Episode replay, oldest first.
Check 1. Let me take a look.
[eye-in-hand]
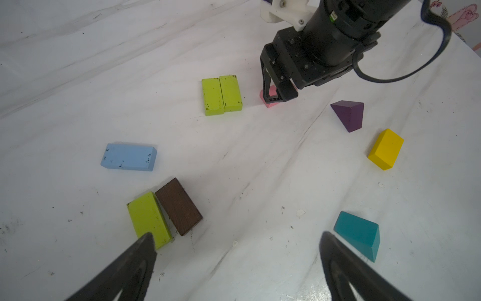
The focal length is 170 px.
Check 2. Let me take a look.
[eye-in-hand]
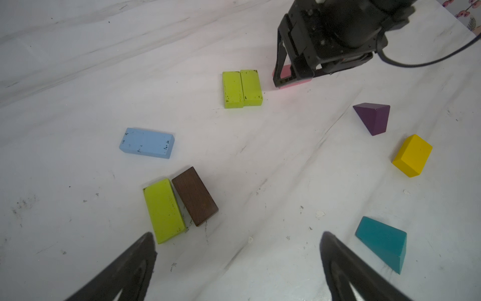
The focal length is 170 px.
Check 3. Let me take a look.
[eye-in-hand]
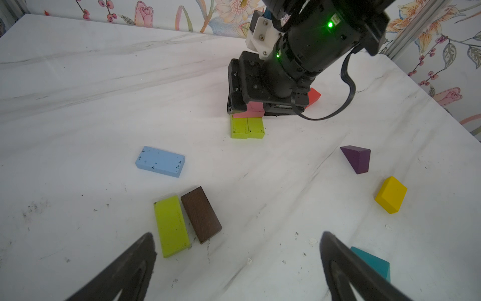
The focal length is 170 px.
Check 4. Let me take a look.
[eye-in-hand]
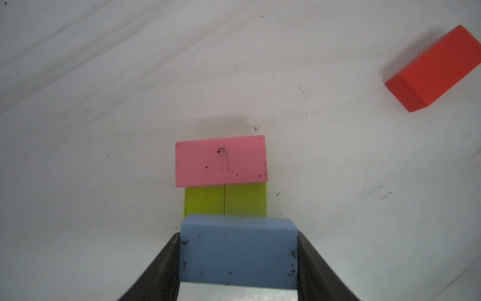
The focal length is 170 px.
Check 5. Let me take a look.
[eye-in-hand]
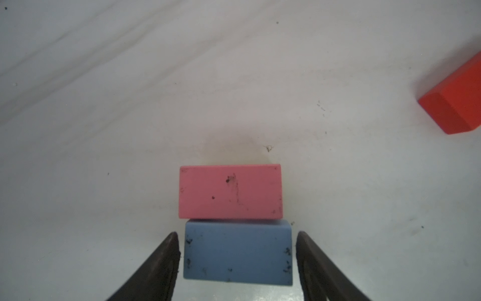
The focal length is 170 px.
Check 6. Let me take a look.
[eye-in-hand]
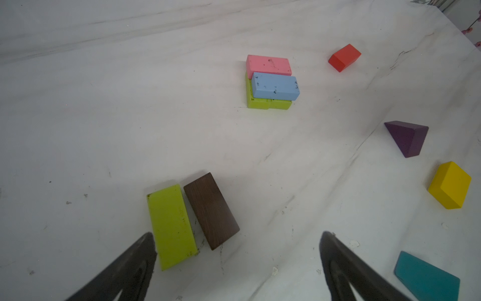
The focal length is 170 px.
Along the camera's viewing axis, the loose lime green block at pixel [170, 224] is 15cm out.
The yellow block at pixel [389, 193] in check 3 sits 29cm from the camera.
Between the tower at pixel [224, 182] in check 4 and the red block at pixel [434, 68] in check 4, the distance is 17cm.
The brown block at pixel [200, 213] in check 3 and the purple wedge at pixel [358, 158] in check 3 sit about 29cm from each other.
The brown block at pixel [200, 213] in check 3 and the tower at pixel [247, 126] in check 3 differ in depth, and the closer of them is the brown block.
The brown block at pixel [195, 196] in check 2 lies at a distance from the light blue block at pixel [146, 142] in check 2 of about 9cm.
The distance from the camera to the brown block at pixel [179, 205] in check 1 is 20cm.
